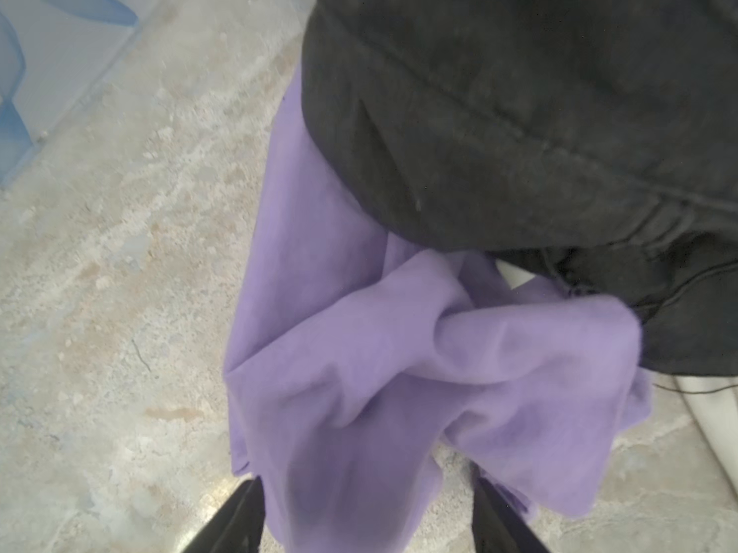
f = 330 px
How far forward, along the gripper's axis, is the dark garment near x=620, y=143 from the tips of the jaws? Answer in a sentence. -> The dark garment near x=620, y=143 is 32 mm ahead.
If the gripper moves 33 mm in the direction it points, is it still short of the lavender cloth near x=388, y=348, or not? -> No.
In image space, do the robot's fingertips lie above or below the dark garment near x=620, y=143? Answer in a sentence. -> In the picture, the robot's fingertips are below the dark garment near x=620, y=143.
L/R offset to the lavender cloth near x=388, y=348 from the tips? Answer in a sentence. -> My estimate is 7 mm to the right.
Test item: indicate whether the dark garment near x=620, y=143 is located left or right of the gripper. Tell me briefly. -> Right for the dark garment near x=620, y=143.
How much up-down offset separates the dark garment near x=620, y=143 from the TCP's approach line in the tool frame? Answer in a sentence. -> Nudge it 84 mm up.
